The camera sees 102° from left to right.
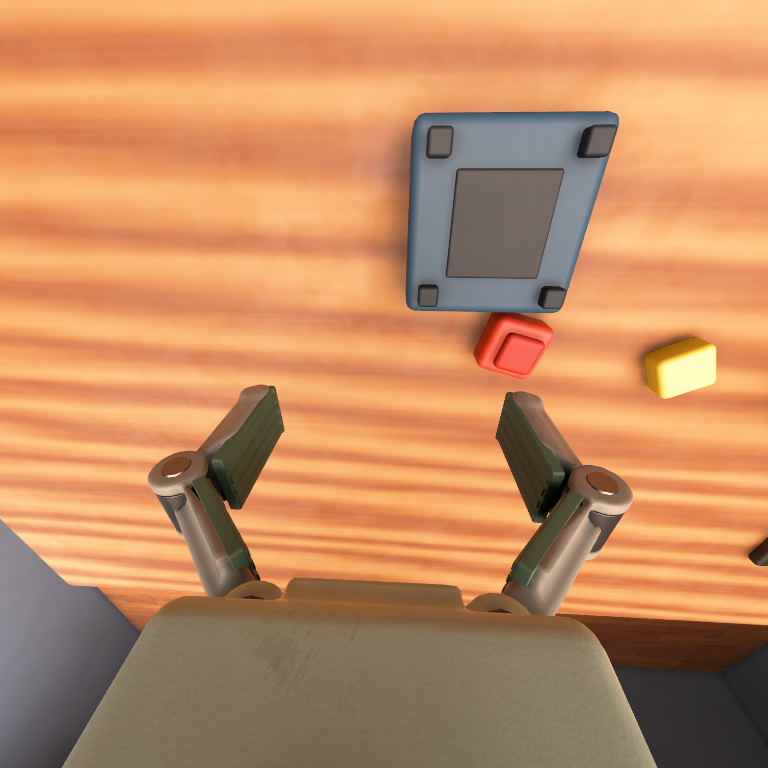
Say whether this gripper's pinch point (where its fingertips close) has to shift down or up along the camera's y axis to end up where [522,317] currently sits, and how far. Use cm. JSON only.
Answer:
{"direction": "up", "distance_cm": 6.0}

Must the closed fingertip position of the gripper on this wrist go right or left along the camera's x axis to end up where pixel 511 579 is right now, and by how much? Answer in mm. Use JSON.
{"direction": "right", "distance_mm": 28}

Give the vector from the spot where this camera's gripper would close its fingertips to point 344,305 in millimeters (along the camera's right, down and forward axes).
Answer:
(-33, -73, 105)

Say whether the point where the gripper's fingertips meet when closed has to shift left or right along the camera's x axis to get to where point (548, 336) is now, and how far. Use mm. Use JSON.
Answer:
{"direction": "right", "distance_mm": 114}

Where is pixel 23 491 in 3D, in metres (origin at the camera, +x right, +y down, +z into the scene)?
(-0.450, 0.134, 0.385)

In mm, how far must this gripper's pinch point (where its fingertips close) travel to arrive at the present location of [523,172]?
138

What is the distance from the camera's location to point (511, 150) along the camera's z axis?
0.154m

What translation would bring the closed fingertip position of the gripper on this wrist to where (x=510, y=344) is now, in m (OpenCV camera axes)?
(0.085, -0.039, 0.077)

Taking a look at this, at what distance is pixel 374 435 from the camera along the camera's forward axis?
12.14 inches

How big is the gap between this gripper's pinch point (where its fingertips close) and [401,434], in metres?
0.175

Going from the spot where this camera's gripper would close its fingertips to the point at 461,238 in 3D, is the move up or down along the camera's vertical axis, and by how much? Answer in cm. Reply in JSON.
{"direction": "up", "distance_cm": 9.3}

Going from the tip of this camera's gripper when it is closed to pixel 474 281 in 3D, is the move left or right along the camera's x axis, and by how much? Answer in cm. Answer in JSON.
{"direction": "right", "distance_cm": 5.3}

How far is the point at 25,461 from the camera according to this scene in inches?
13.99

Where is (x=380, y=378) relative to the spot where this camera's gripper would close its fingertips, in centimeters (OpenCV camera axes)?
(-0.5, -1.7, 13.8)

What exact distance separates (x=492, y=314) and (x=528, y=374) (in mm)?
54

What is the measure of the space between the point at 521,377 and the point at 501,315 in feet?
0.172

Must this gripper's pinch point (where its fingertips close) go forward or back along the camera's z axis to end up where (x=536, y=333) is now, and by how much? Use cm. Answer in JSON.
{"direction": "forward", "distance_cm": 8.2}

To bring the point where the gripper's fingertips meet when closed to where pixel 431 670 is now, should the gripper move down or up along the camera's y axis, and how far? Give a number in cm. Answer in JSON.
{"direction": "down", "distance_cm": 2.7}

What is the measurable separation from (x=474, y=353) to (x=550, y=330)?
0.055 meters

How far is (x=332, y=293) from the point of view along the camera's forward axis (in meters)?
0.236
